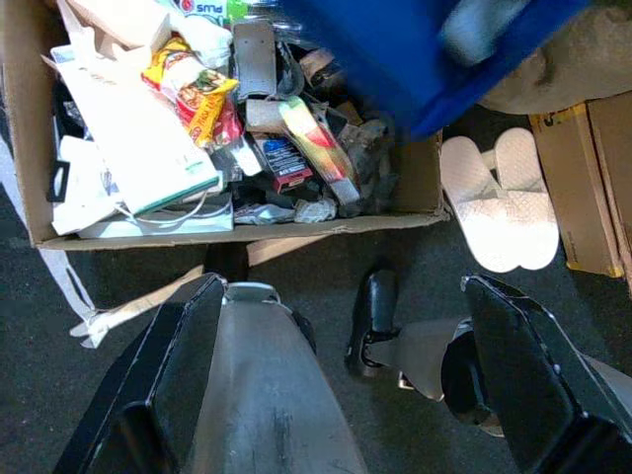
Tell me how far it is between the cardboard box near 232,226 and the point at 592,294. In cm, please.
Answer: Straight line: 73.5 cm.
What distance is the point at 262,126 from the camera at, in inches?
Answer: Looks like 19.3 in.
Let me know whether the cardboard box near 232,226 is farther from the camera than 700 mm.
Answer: No.
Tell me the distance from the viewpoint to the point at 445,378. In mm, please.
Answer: 352 mm from the camera.
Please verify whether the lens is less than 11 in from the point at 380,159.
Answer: No.
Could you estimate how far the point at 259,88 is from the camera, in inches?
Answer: Depth: 19.2 in.
